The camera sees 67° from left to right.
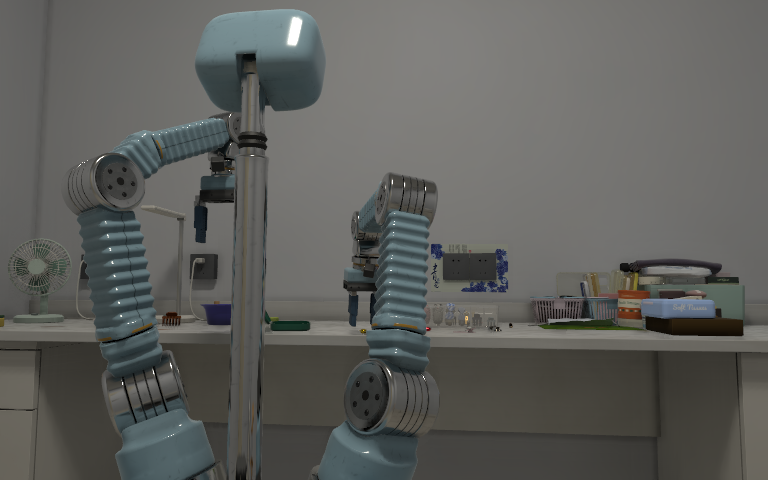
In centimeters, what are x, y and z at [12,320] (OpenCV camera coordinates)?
(-121.5, 26.3, 188.8)

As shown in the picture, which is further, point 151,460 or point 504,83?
point 504,83

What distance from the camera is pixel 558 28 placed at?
191.9cm

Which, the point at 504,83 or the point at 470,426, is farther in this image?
the point at 504,83

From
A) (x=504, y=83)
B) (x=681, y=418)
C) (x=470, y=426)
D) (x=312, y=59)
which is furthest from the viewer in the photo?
(x=504, y=83)

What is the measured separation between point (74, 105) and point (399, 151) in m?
1.209

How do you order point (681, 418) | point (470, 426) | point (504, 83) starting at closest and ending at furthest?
point (681, 418) → point (470, 426) → point (504, 83)

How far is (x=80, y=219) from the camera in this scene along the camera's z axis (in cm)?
92.1

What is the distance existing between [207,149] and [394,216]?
0.405 metres

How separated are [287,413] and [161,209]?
29.65 inches

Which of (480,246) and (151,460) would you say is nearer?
(151,460)

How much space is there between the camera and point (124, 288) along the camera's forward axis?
2.979 feet

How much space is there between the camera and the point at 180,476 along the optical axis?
34.53 inches

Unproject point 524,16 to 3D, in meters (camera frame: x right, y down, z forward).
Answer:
(0.471, -0.750, 1.936)

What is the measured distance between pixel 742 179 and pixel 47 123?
238.7 cm

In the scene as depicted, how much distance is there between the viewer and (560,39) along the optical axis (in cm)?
191.5

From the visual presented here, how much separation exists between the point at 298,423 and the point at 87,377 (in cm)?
63.9

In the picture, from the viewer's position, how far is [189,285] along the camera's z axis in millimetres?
1995

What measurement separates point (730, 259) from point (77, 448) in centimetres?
199.8

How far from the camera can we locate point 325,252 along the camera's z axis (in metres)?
1.947

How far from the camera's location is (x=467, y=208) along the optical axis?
1.902 m

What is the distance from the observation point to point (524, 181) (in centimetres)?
188.7

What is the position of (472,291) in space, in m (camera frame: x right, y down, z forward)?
(0.287, 0.167, 1.874)
